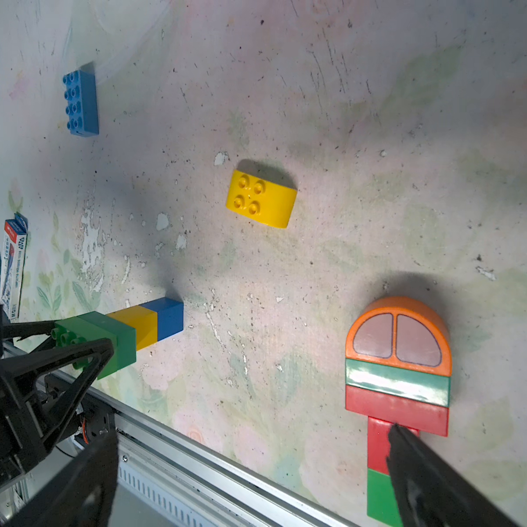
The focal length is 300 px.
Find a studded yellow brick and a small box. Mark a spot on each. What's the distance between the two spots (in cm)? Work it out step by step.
Studded yellow brick: pixel (261, 200), depth ≈ 24.4 cm
Small box: pixel (15, 225), depth ≈ 53.7 cm
Difference across the image ≈ 43.0 cm
Depth difference = 53.7 - 24.4 = 29.3 cm
Distance = sqrt(difference across the image^2 + depth difference^2) = sqrt(43.0^2 + 29.3^2) = 52.0 cm
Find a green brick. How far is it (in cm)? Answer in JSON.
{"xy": [422, 387], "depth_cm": 18.5}
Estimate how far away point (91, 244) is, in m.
0.428
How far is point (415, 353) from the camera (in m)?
0.185
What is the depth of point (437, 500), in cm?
7.0
